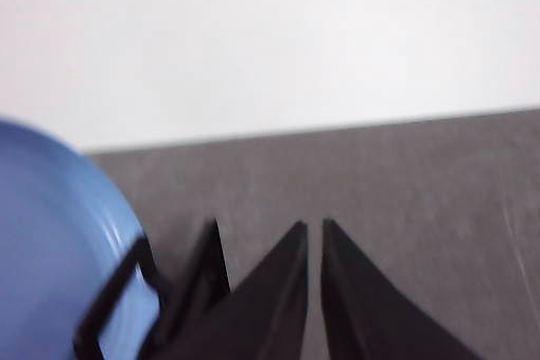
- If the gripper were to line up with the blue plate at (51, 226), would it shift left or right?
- Left
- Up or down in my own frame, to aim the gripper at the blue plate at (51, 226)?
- Down
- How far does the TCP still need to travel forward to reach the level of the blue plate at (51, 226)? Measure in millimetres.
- About 192 millimetres
